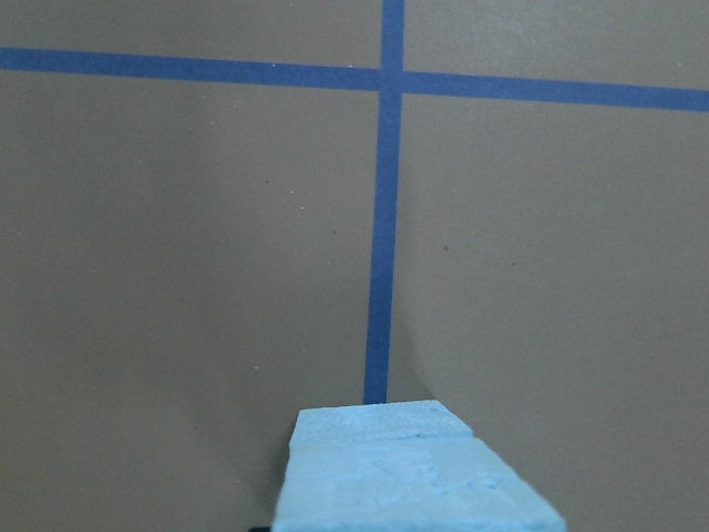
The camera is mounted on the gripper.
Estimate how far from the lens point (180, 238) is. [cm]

around 22.0 cm

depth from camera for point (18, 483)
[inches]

around 8.4 in

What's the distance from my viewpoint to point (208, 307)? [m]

around 0.219 m

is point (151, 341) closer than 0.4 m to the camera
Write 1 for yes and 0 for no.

1

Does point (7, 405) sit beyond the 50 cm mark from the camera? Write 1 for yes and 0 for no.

0

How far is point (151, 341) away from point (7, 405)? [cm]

around 6.5 cm

